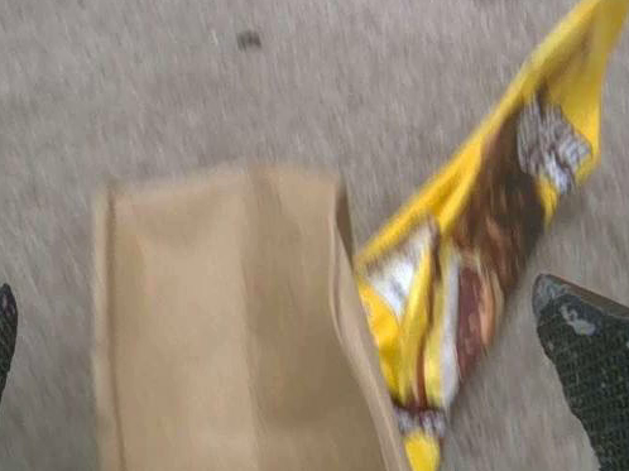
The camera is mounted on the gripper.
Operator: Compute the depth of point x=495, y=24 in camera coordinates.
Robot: The range from the camera to point x=495, y=24 is 346 mm.
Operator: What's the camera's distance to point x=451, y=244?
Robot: Point x=451, y=244 sits 217 mm from the camera.
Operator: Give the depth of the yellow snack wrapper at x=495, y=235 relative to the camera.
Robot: The yellow snack wrapper at x=495, y=235 sits 228 mm from the camera.
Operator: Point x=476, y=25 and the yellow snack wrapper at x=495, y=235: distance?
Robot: The distance separating point x=476, y=25 and the yellow snack wrapper at x=495, y=235 is roughly 145 mm.
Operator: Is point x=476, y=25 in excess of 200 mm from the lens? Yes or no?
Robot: yes
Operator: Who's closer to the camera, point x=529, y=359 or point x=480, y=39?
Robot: Checking point x=529, y=359 against point x=480, y=39, the one with less depth is point x=529, y=359.
